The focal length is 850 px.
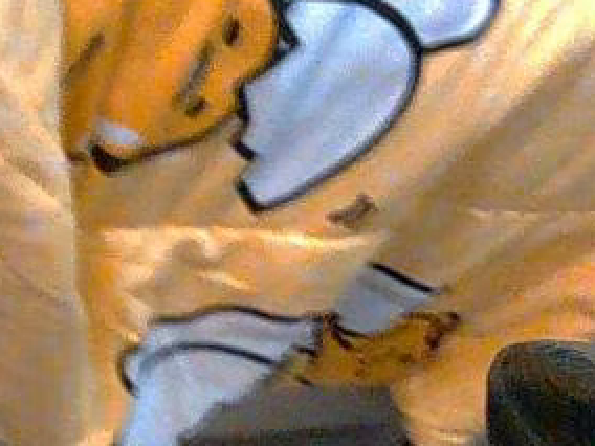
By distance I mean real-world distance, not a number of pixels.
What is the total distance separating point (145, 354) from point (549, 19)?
0.280m

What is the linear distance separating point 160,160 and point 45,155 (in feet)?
0.332

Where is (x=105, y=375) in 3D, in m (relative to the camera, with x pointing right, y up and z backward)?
(-0.107, -0.085, -0.457)

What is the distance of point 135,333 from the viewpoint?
47.9 cm

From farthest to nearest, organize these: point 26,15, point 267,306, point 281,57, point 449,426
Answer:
point 449,426 → point 267,306 → point 281,57 → point 26,15

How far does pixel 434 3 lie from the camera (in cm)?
43.0

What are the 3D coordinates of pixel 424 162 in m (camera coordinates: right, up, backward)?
(0.064, 0.031, -0.466)

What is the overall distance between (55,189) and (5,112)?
1.52 inches

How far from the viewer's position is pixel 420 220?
1.769 ft

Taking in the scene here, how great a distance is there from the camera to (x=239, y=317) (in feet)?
1.641

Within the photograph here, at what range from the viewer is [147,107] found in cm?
39.7

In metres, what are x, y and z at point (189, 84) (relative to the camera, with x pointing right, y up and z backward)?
(-0.051, 0.064, -0.399)

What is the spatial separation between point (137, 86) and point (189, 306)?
0.150 m

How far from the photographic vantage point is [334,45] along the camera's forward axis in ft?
1.369

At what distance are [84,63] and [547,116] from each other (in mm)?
271

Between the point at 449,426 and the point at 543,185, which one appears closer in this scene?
the point at 543,185

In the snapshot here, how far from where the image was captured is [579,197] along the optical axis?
0.582 metres

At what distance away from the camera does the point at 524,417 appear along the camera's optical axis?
0.328ft

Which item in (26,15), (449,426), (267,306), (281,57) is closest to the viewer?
(26,15)

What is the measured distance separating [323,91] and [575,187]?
0.217 m

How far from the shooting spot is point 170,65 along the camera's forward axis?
389 millimetres

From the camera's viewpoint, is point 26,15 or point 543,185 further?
point 543,185

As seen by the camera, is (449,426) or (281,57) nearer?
(281,57)
